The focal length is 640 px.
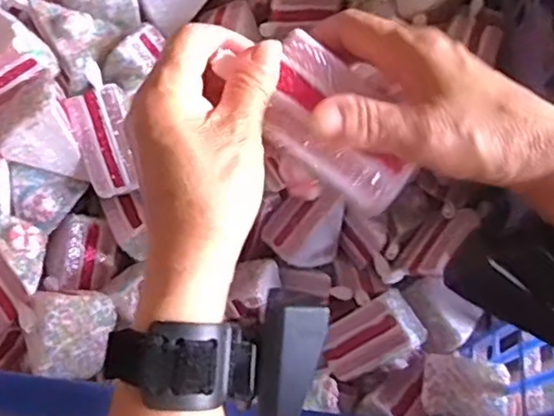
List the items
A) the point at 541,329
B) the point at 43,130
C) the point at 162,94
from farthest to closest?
1. the point at 43,130
2. the point at 541,329
3. the point at 162,94

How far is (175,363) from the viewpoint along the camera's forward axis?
10.34 inches

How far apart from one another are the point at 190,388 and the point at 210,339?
0.022 meters

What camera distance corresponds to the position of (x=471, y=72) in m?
0.289

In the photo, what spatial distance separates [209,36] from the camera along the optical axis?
301 millimetres

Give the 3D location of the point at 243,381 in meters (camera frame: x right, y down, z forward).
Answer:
(-0.016, 0.078, 0.292)

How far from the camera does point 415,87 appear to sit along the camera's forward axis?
0.293m

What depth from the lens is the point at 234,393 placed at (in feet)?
0.956

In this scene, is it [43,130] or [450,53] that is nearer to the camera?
[450,53]

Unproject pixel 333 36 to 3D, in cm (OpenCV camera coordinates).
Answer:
(2.7, -8.3, 31.4)

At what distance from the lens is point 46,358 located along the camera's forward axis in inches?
18.46

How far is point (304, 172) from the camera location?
32.9 centimetres

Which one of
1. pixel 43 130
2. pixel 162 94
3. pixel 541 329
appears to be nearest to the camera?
pixel 162 94

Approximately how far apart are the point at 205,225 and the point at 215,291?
0.103ft

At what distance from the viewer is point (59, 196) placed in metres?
0.566

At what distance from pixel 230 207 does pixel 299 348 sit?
0.071 meters

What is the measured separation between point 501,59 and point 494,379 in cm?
30.8

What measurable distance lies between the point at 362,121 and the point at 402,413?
1.304ft

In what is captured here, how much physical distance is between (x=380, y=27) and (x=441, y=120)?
56 millimetres

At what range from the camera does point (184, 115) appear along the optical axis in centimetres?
27.7

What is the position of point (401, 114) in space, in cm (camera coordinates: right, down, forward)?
(5.3, -4.1, 28.3)

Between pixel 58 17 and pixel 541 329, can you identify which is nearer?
pixel 541 329
